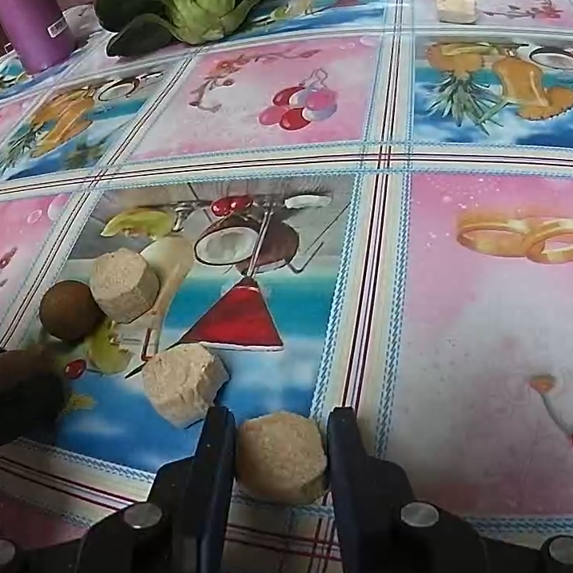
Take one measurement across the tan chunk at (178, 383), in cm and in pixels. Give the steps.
Actual span ≈ 2.3 cm
Endpoints: (157, 412), (206, 348)
Span in the image = √((206 − 157)² + (412 − 348)²) = 81 px
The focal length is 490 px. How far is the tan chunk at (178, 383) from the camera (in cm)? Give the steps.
Depth = focal length × actual span / span in the image = 490 × 2.3 / 81 = 13.9 cm
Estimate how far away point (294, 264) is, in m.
0.17
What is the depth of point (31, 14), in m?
0.38
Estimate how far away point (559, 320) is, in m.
0.13
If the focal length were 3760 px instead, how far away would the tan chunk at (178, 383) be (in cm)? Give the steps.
Depth = focal length × actual span / span in the image = 3760 × 2.3 / 81 = 106.8 cm
